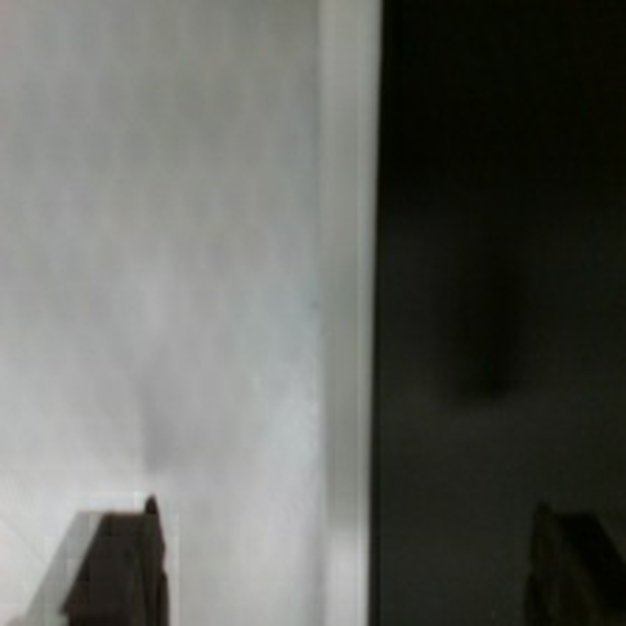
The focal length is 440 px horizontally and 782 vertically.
Depth to the spot at pixel [403, 32], please.
(1) 7.8 cm
(2) 27.2 cm
(3) 14.6 cm
-> (1)
Find the depth of the spot at pixel [554, 51].
(1) 19.1 cm
(2) 12.5 cm
(3) 5.3 cm
(4) 8.2 cm
-> (4)
is the spot at pixel [532, 490] nearer to camera compared to the spot at pixel [51, 85]
(1) No
(2) Yes
-> (1)
What is the distance between the camera and the spot at pixel [551, 185]?
(1) 8.7 cm
(2) 4.2 cm
(3) 2.0 cm
-> (1)
quick q: the spot at pixel [529, 512] farther from cam than the spot at pixel [403, 222]?
(1) Yes
(2) No
-> (1)
